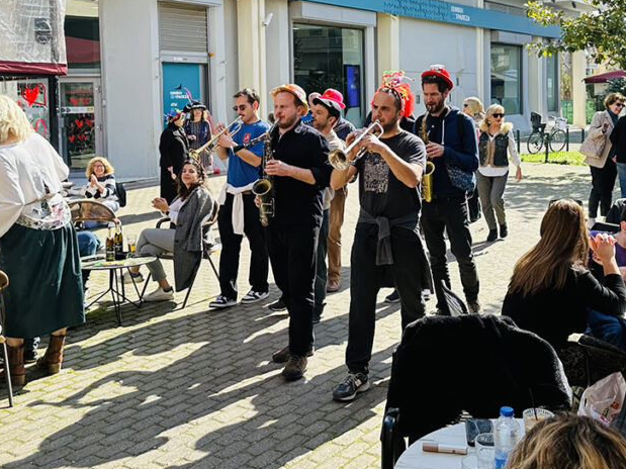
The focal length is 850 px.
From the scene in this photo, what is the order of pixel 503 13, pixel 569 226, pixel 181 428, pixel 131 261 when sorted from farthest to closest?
pixel 503 13 > pixel 131 261 > pixel 181 428 > pixel 569 226

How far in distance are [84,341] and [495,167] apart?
6095 mm

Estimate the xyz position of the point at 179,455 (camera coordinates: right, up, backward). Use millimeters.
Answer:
(-738, -1225, -4798)

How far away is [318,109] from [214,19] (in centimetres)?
1463

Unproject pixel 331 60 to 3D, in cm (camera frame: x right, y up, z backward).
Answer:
(57, 546, -2665)

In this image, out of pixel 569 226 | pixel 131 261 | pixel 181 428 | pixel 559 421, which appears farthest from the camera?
pixel 131 261

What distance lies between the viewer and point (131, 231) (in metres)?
12.3

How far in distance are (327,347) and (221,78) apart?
15.8 meters

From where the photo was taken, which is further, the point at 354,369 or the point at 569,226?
the point at 354,369

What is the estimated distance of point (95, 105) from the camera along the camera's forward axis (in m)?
19.1

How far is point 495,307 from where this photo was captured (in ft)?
25.3

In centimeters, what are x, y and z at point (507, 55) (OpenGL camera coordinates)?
(911, 842, -3959)

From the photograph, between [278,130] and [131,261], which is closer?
[278,130]

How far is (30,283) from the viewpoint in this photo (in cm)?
592

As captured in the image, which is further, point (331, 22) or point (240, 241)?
point (331, 22)

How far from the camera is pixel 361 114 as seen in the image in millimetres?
29010

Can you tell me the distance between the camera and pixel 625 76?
34.7 metres

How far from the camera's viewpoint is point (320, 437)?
498 centimetres

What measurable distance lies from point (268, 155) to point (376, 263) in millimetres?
1204

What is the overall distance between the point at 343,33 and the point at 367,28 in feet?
4.08

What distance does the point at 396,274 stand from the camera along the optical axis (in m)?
5.72

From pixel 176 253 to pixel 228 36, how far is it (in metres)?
15.1

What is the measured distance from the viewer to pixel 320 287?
24.3 feet
